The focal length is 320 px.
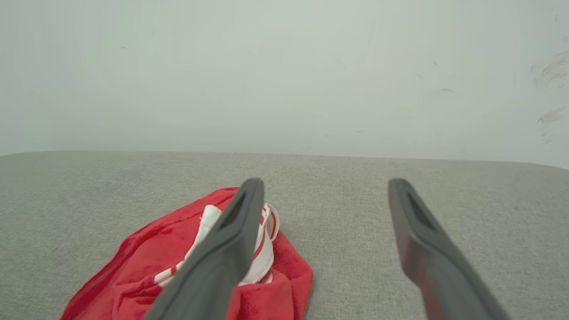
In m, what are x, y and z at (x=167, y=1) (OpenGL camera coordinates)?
(-0.218, 0.298, -0.621)

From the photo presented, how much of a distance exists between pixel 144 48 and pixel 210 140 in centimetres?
22.4

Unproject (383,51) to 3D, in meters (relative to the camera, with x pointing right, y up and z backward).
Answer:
(0.183, 0.202, -0.567)

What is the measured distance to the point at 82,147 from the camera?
83.8 cm

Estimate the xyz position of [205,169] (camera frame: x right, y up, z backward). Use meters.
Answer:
(-0.119, -0.014, -0.499)

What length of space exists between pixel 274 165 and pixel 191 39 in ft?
1.085

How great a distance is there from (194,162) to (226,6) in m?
0.298

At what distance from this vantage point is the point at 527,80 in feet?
1.725

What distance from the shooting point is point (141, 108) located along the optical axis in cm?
74.4

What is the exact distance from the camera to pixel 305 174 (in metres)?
0.456

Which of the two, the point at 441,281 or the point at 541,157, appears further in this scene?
the point at 541,157

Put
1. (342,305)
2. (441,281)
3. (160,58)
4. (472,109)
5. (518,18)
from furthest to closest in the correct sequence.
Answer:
(160,58)
(472,109)
(518,18)
(342,305)
(441,281)

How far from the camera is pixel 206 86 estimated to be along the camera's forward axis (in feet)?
2.238

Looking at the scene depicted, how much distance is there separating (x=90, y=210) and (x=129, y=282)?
20.1cm

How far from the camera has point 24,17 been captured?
2.322ft

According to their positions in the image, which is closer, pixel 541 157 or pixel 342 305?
pixel 342 305

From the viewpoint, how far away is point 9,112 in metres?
0.841

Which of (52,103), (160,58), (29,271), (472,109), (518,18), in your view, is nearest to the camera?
(29,271)

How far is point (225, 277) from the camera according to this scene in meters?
0.076

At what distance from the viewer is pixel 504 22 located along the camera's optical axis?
49.7 cm

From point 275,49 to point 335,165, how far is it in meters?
0.274

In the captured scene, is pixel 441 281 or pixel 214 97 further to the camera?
pixel 214 97

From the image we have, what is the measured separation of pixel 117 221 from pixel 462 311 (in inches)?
16.23
